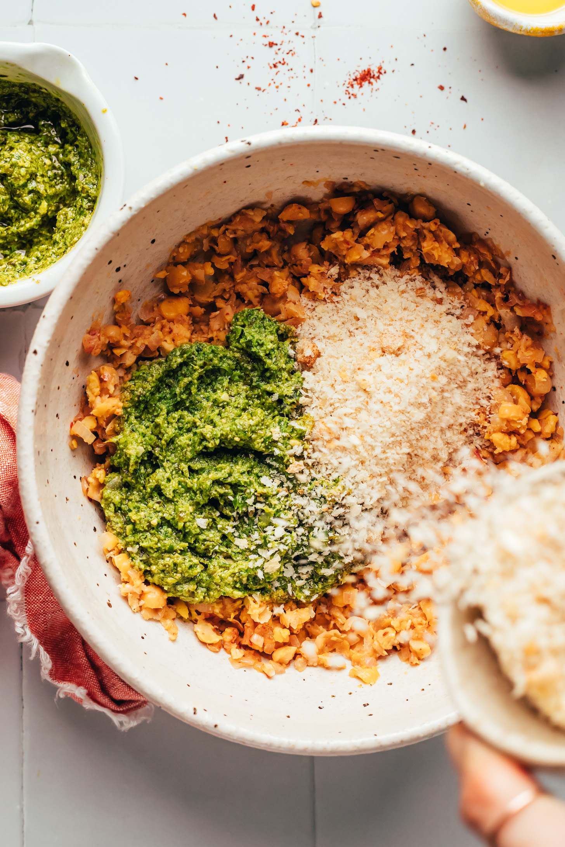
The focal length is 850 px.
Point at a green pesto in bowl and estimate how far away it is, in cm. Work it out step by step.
Location: (221, 474)
Edges: (198, 344), (244, 596)
Apparent size = √((244 - 198)² + (596 - 344)²) = 256 px
Real size ≈ 10.8 cm
Depth = focal length × real size / apparent size = 850 × 10.8 / 256 = 35.9 cm
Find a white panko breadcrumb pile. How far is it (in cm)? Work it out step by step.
Location: (391, 390)
Edges: (373, 540), (396, 271)
Apparent size = √((396 - 373)² + (540 - 271)²) = 270 px
Real size ≈ 11.5 cm
Depth = focal length × real size / apparent size = 850 × 11.5 / 270 = 36.2 cm
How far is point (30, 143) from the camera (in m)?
0.381
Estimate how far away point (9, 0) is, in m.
0.399
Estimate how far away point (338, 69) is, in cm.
40.4
